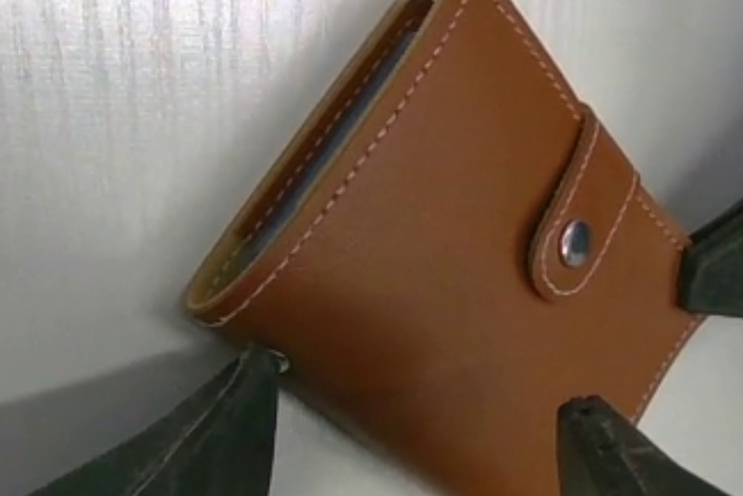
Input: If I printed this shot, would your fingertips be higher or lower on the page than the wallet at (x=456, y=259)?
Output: lower
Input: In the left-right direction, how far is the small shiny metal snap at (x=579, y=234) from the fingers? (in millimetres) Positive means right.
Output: +29
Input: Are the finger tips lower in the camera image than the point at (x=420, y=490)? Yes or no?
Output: no
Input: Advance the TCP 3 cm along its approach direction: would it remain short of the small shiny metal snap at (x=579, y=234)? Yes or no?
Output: yes
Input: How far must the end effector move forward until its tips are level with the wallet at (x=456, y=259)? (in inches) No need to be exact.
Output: 1
